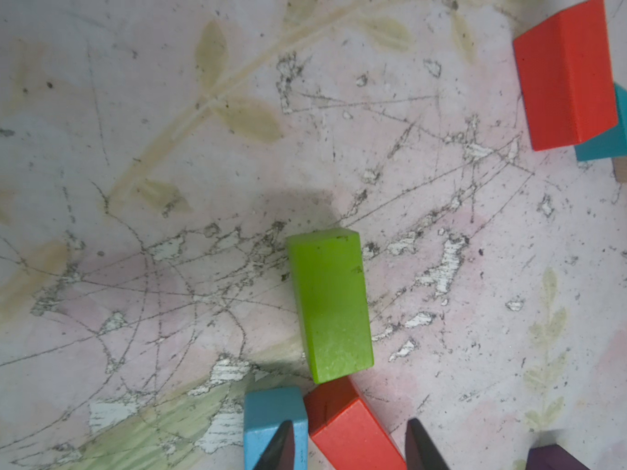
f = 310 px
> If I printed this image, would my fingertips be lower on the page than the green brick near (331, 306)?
yes
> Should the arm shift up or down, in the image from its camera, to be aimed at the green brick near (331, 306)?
up
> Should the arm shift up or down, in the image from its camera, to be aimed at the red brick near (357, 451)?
down
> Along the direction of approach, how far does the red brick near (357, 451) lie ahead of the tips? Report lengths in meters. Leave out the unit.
0.034
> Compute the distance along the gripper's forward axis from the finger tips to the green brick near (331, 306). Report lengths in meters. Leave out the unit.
0.050
